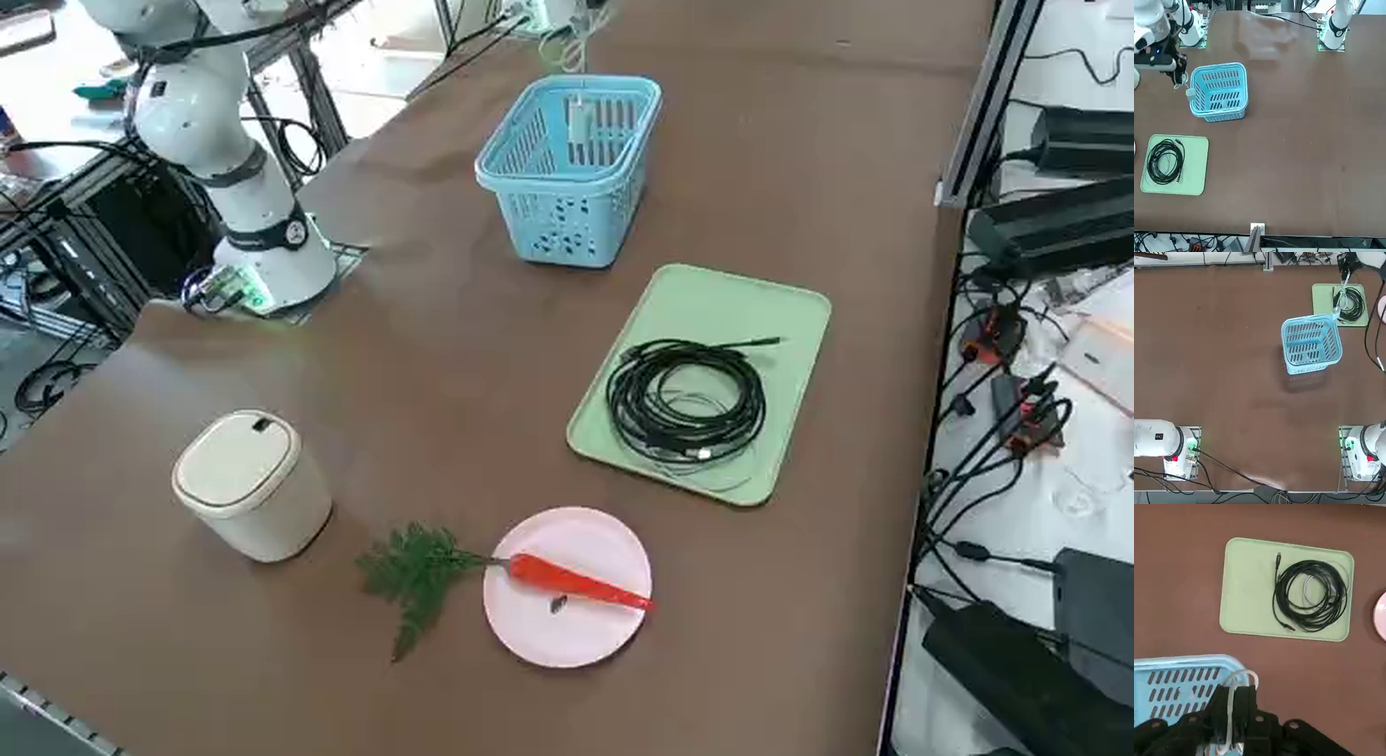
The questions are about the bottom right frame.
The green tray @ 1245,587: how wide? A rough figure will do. ~11 inches
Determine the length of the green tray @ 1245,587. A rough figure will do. ~15 inches
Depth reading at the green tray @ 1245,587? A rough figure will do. ~22 inches
